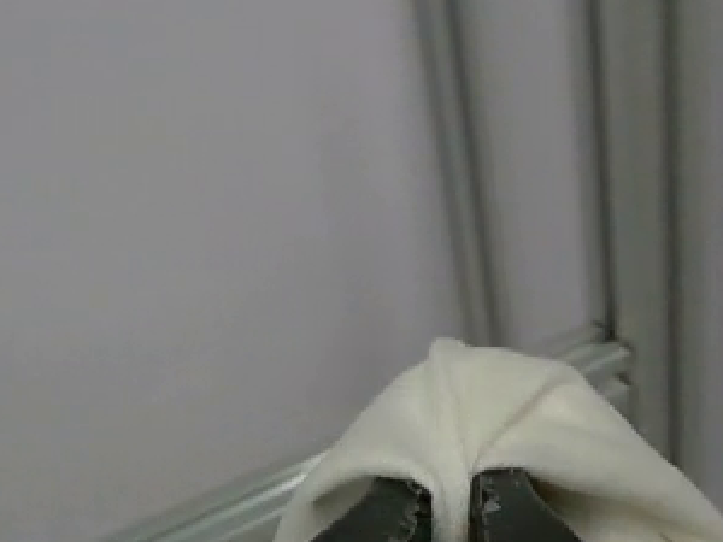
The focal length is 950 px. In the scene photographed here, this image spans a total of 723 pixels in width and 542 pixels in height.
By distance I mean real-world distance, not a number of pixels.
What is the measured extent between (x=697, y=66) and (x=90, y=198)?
0.39 m

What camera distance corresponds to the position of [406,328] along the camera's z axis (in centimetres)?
75.4

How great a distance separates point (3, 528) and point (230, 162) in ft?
0.99

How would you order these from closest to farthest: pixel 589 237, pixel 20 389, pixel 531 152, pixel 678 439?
pixel 589 237 < pixel 678 439 < pixel 531 152 < pixel 20 389

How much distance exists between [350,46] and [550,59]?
156 mm

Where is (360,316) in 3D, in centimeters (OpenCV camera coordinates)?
(0.1, 3.5, 73.2)

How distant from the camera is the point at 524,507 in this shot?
0.10 m

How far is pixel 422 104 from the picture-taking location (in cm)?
68.0

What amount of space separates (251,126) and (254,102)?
0.02 meters

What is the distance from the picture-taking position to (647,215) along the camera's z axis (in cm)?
39.9

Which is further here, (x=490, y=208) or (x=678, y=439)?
(x=490, y=208)

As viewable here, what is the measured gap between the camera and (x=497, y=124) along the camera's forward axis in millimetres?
634

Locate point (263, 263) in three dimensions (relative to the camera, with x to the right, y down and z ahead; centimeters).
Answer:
(-6.7, -0.5, 68.1)

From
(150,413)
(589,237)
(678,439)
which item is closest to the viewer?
(589,237)

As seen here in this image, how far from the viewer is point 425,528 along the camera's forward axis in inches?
3.90

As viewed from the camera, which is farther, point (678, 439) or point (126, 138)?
point (126, 138)

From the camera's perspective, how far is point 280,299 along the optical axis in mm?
698

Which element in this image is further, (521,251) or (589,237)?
(521,251)

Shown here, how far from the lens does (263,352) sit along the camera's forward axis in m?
0.71

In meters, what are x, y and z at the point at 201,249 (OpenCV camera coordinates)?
(-0.107, -0.014, 0.658)

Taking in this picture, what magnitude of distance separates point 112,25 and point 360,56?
0.16 meters

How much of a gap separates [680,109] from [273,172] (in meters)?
0.33

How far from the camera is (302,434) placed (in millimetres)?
754
